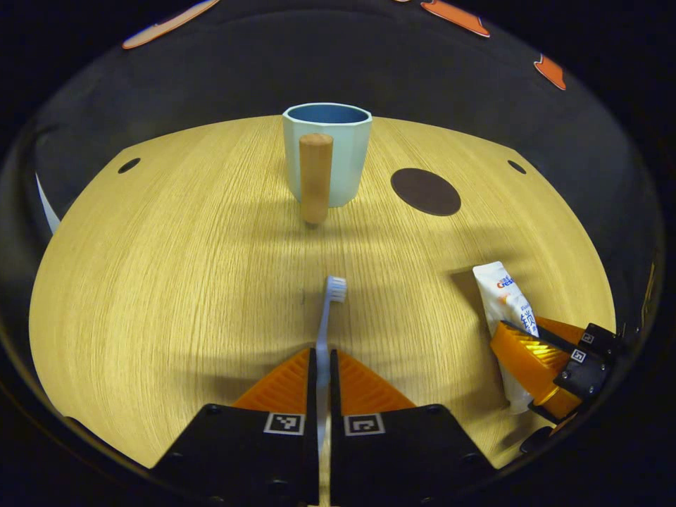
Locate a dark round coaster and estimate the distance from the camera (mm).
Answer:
[425,191], 267 mm

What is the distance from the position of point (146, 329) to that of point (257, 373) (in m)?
0.118

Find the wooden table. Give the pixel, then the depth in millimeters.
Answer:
(163,281), 171 millimeters

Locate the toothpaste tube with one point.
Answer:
[505, 292]

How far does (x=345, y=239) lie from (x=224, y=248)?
0.119 m

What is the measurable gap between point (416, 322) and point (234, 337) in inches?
5.86

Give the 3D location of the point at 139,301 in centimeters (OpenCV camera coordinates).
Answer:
(-19.4, 5.3, 15.3)

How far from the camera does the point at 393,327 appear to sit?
6.69 inches

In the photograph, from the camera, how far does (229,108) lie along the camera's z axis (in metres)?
0.353

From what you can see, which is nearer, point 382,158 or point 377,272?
point 377,272

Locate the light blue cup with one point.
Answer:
[328,151]

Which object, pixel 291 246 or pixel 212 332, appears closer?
pixel 212 332

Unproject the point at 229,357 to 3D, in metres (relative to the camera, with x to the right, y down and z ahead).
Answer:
(-0.080, 0.090, 0.140)

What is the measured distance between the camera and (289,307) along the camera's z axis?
0.171 meters

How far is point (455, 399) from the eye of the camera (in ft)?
0.434

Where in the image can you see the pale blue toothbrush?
(328, 303)

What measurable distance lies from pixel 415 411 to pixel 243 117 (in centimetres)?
58.1

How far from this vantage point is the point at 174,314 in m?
0.154

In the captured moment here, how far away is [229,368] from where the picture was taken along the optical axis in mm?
134

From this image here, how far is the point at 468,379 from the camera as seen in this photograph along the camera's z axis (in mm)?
142

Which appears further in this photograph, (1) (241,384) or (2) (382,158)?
(2) (382,158)

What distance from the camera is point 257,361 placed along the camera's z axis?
0.464 feet
